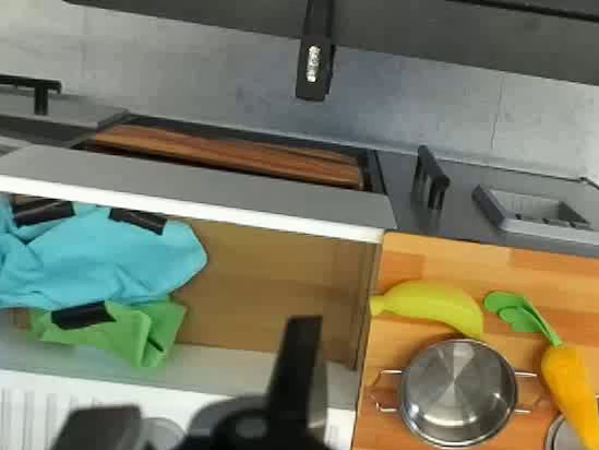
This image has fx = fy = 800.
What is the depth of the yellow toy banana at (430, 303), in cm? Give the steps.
Actual size ≈ 8.3 cm
Edge pixels: (386, 293), (482, 316)
Size in the image = √((482 − 386)² + (316 − 293)²) = 99 px
Distance = focal length × actual size / size in the image = 800 × 8.3 / 99 = 67.1 cm
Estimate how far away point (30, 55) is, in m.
1.183
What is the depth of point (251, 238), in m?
0.764
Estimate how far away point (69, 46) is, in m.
1.182
